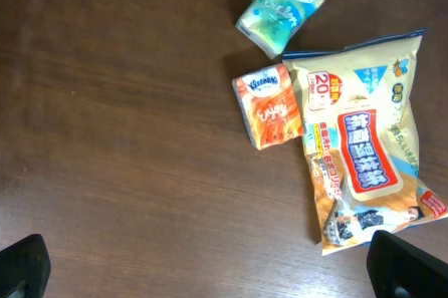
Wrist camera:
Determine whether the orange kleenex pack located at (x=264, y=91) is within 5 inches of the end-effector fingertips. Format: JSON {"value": false}
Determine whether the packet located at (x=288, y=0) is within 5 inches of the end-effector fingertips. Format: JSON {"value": false}
